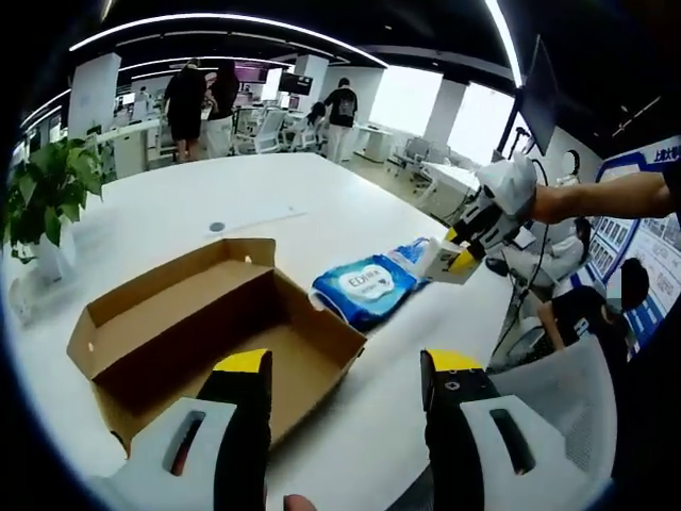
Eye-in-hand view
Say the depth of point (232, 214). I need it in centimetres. 51.5 cm
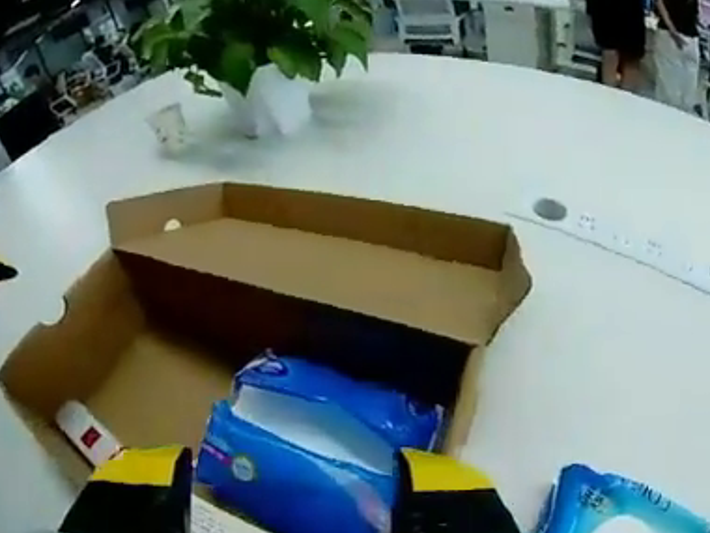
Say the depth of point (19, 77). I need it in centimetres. 350.7 cm
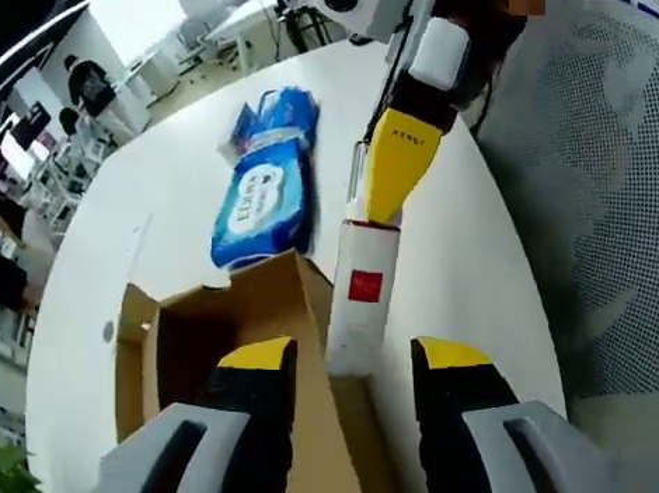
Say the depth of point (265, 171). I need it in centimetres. 37.3 cm
